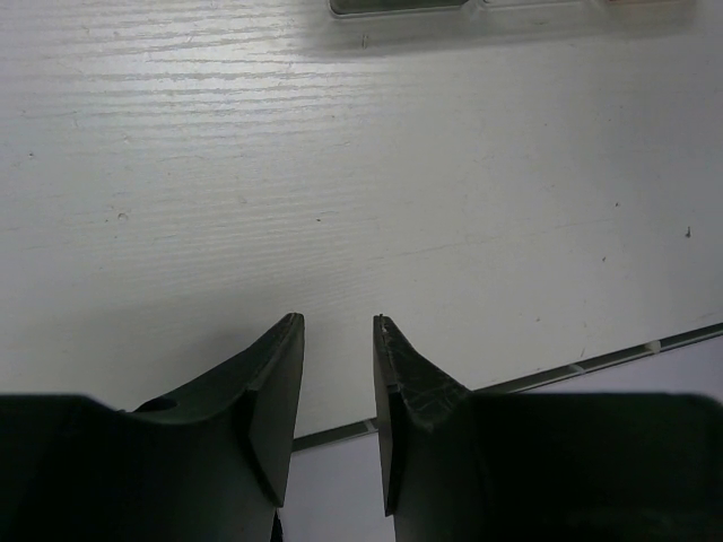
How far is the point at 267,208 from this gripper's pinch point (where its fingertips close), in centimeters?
9.2

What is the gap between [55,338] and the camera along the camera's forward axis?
20.3 centimetres

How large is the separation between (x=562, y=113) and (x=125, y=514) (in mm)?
280

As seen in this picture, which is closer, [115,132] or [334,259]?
[115,132]

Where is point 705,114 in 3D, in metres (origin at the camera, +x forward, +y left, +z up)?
(0.283, -0.227, 0.104)

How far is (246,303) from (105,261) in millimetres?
67

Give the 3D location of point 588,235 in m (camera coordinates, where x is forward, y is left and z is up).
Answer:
(0.275, -0.147, 0.025)

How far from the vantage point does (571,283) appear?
0.913 ft

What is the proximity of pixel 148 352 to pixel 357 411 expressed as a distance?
4.57 inches

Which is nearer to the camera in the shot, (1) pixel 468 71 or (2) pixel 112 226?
(2) pixel 112 226

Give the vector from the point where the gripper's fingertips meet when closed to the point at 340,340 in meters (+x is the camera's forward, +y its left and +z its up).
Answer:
(0.092, 0.001, -0.019)

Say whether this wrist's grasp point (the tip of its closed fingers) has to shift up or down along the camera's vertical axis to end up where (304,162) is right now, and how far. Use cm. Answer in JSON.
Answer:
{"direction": "up", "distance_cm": 7.3}

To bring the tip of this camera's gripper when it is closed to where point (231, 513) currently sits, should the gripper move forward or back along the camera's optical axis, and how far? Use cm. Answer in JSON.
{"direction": "back", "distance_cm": 7.8}

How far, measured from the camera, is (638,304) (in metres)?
0.298

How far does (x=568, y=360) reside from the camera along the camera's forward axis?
0.290m

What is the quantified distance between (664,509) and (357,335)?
0.709 feet

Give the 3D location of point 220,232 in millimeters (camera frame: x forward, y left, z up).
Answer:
(214, 64, 21)

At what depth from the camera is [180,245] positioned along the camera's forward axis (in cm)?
21.0

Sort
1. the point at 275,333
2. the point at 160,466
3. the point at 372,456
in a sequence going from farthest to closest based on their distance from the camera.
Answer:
the point at 372,456 → the point at 275,333 → the point at 160,466

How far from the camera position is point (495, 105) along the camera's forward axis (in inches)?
9.50

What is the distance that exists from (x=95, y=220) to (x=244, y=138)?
0.077 metres

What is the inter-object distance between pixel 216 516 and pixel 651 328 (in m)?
0.330

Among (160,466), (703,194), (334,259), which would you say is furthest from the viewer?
(703,194)

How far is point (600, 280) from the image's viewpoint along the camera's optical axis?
11.19 inches

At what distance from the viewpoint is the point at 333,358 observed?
0.796 feet

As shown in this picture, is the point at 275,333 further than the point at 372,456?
No

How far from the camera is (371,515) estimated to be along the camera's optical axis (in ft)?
0.873
